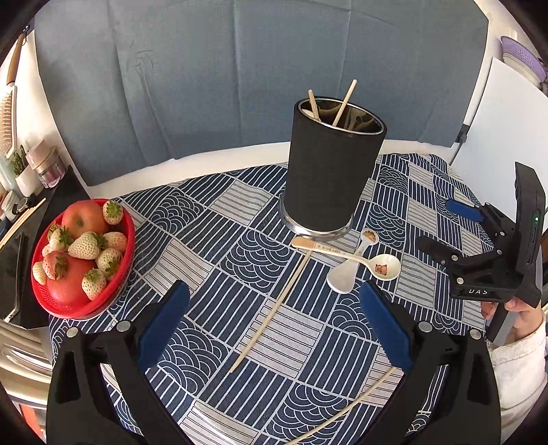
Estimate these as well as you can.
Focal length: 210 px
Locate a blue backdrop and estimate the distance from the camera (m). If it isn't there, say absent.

240,68, 0.28 metres

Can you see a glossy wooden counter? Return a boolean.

False

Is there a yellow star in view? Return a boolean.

False

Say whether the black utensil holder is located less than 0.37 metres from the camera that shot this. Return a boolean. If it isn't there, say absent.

True

